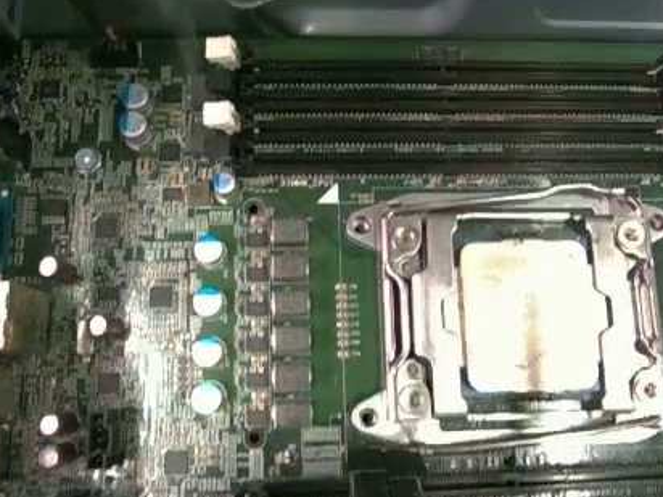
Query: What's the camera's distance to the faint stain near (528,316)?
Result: About 18.5cm
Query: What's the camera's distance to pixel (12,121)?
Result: About 18.5cm
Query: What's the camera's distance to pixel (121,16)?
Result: About 19.3cm
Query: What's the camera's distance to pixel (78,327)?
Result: About 18.4cm
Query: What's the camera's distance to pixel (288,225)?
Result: About 18.8cm
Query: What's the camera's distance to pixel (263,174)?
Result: About 19.5cm
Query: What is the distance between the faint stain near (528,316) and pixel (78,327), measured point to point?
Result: About 13.0cm
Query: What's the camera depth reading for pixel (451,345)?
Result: About 18.3cm
